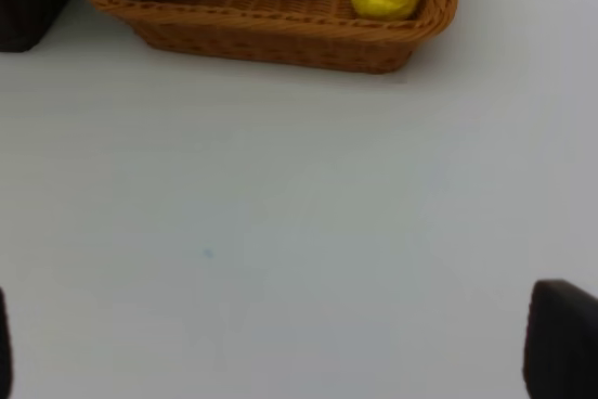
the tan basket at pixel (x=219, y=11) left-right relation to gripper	left
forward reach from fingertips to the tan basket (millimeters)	413
